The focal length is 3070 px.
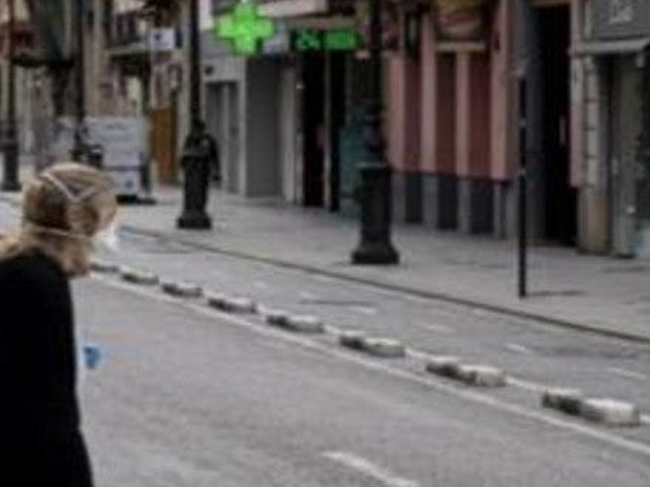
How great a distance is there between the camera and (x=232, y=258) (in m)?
41.7

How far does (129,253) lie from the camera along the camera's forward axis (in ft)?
140

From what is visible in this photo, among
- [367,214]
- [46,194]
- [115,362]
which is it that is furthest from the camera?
[367,214]

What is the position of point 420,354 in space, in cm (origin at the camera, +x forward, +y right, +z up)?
(2435, 75, -88)

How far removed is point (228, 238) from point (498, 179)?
13.8ft

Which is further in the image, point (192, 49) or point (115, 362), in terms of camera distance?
point (192, 49)

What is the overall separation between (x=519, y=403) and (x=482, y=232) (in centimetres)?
2757

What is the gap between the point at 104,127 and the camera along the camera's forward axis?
6342 cm

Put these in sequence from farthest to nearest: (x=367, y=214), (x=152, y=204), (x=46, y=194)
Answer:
(x=152, y=204)
(x=367, y=214)
(x=46, y=194)

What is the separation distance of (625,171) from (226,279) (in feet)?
22.4

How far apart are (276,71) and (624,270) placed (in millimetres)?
28895

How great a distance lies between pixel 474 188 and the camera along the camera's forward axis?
4815 centimetres

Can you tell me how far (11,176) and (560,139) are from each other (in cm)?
2829

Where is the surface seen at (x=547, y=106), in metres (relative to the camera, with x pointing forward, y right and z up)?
(45.44, 3.26, 2.01)

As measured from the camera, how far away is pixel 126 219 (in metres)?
56.5

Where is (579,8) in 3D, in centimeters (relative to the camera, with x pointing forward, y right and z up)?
(4229, 347, 322)

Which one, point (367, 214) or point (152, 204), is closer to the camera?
point (367, 214)

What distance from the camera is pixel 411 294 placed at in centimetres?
3357

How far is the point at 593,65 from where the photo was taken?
41.6m

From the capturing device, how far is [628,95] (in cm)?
4050

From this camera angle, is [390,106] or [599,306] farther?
[390,106]

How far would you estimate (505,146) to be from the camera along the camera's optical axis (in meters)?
46.4

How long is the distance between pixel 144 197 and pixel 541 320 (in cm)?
3594
